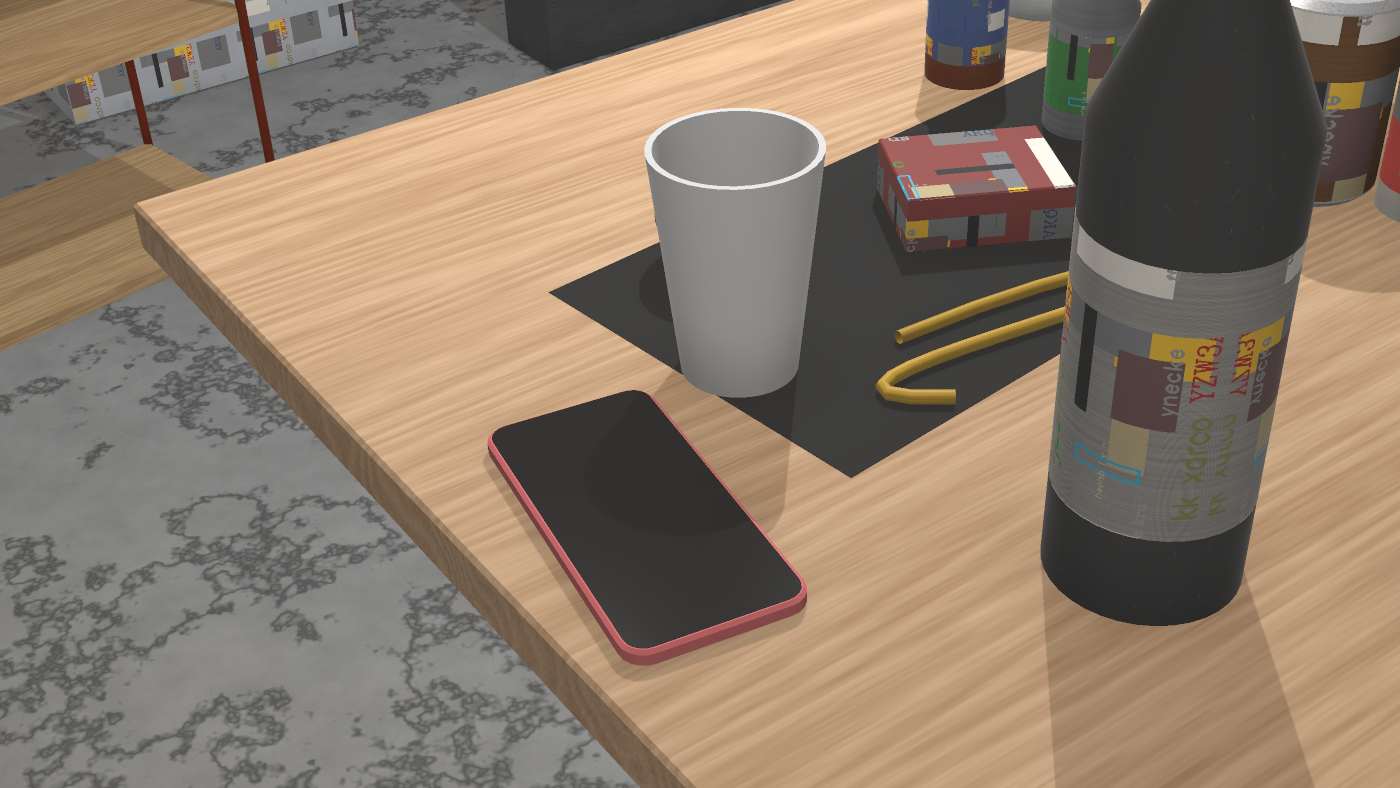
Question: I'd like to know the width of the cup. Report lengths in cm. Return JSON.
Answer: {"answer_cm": 6.5}

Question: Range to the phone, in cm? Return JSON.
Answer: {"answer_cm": 68.2}

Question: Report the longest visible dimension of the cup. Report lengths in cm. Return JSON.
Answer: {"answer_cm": 12.5}

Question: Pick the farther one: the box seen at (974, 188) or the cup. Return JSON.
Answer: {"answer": "box"}

